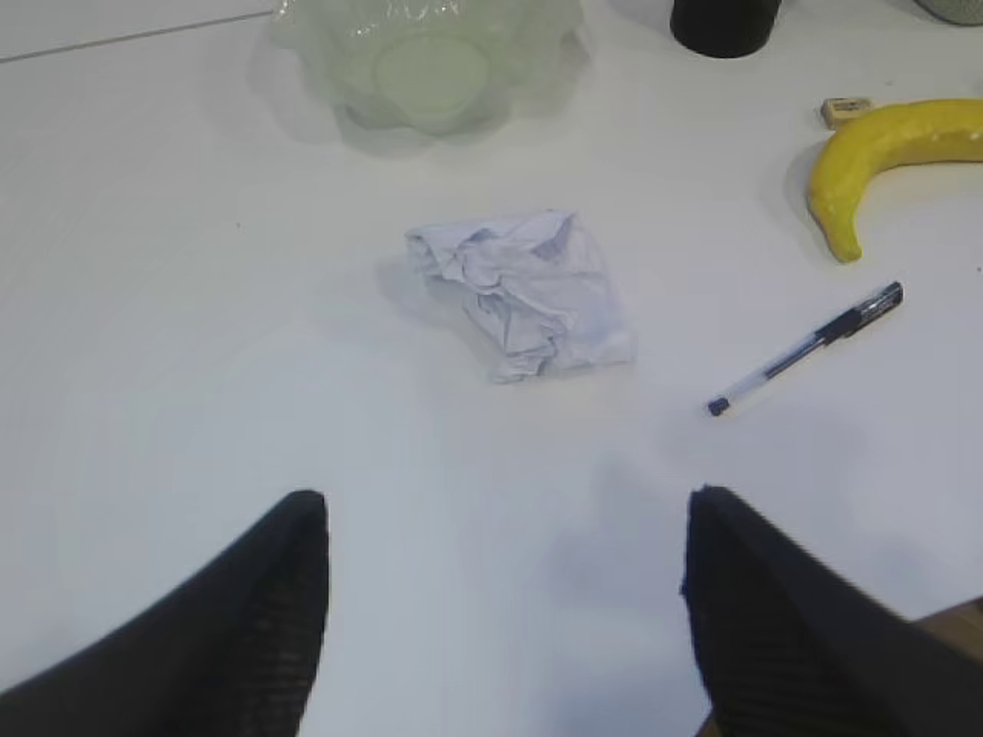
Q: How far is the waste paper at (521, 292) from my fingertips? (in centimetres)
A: 28.6 centimeters
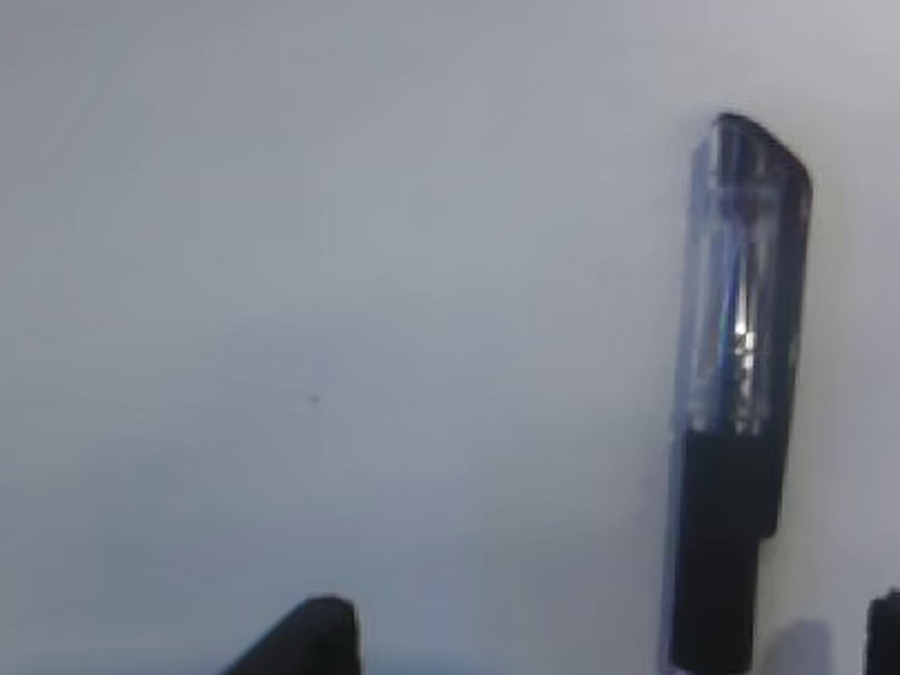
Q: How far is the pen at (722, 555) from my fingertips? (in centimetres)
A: 2.2 centimeters
